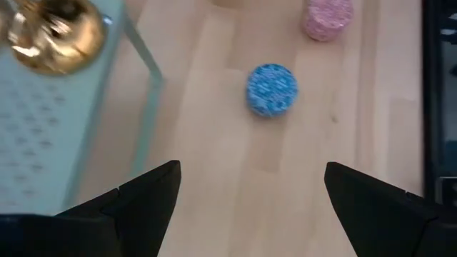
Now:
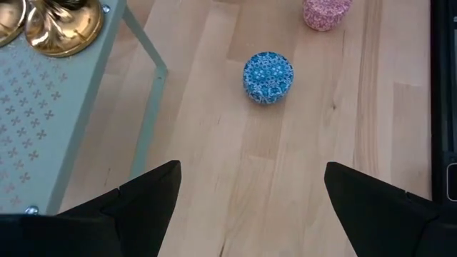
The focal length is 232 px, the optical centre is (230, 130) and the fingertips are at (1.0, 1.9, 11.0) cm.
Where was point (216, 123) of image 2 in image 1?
[218, 133]
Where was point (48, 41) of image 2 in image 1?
[40, 59]
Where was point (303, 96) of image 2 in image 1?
[305, 108]
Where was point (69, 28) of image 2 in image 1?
[68, 45]
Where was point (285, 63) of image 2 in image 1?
[290, 76]
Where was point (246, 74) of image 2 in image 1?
[250, 87]
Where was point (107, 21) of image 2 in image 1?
[110, 35]
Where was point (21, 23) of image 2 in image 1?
[5, 33]
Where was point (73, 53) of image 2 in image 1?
[72, 72]
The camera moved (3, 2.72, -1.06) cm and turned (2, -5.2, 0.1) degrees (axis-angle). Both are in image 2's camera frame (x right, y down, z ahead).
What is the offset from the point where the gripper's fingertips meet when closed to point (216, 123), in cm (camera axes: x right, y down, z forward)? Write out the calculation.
Match in image 1: (218, 133)
Lens distortion: small
Corrected for the turn = (218, 133) rotated by (-2, 5.2, -0.1) degrees = (239, 141)
Parallax in x = 239 − 216 = 23 px
Pixels from centre = 239 − 230 = 9 px
Depth = (focal length × move right − pixels from centre × move ahead) / parallax = (232 × 3 − 9 × (-1.06)) / 23 = (696 − (-9.54)) / 23 = 705.54 / 23 = 30.7 cm
Right of the camera = (x − centre x) × depth / focal length = (216 − 230) × 30.7 / 232 = -1.9 cm
Down from the camera = (y − centre y) × depth / focal length = (123 − 130) × 30.7 / 232 = -0.9 cm
From the fingertips = (right, down, depth) − fingertips = (-1.9, -0.9, 30.7) − (1.0, 1.9, 11.0) = (-2.9, -2.8, 19.7) cm
Would the fingertips close on that exact spot? no
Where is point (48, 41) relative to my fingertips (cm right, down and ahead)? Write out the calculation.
Match in image 1: (40, 59)
Lens distortion: small
Corrected for the turn = (40, 59) rotated by (-2, 5.2, -0.1) degrees = (74, 72)
Parallax in y = 72 − 41 = 31 px
Pixels from centre = 72 − 130 = -58 px
Depth = (focal length × move down − pixels from centre × move ahead) / parallax = (232 × 2.72 − (-58) × (-1.06)) / 31 = (631.04 − 61.48) / 31 = 569.56 / 31 = 18.4 cm
Right of the camera ≈ -14.7 cm
Down from the camera ≈ -7.2 cm
From the fingertips = (right, down, depth) − fingertips = (-14.7, -7.2, 18.4) − (1.0, 1.9, 11.0) = (-15.7, -9.1, 7.4) cm
Would the fingertips close on that exact spot? no
